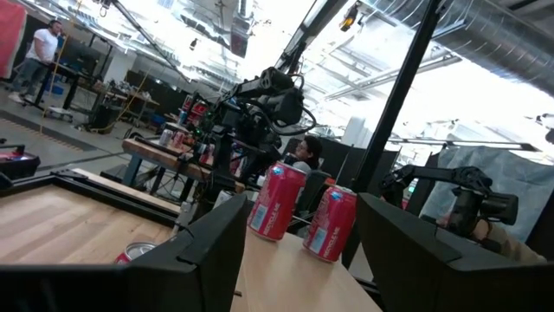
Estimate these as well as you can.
The approach depth from the fingertips to the red can located at x=270, y=217 is about twenty-nine centimetres.
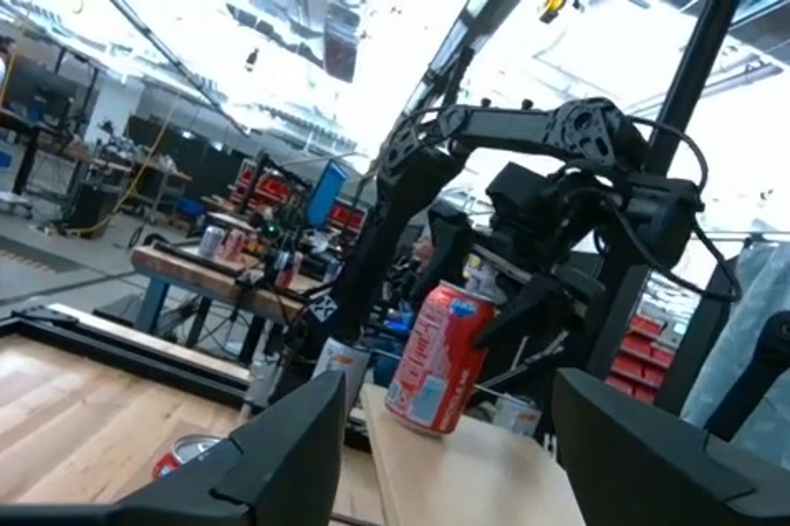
The approach depth from the fingertips to the red can located at x=429, y=389 is about thirty centimetres.
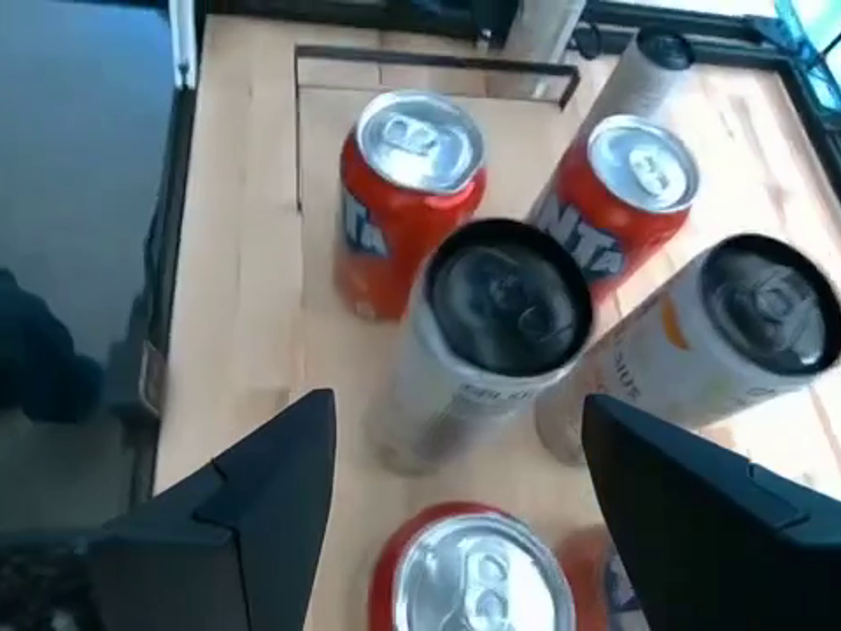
The approach depth from the fingertips to the red can located at x=412, y=155 is about fifteen centimetres.
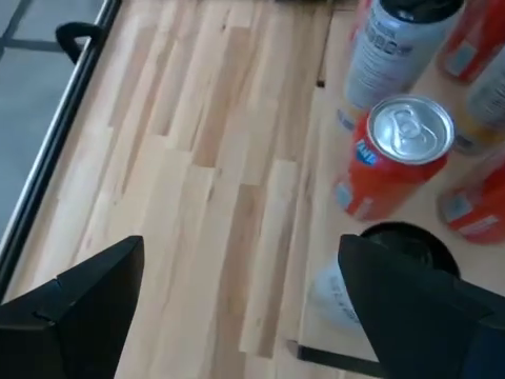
The approach depth from the fingertips to the red can located at x=492, y=17 is about twenty-three centimetres.
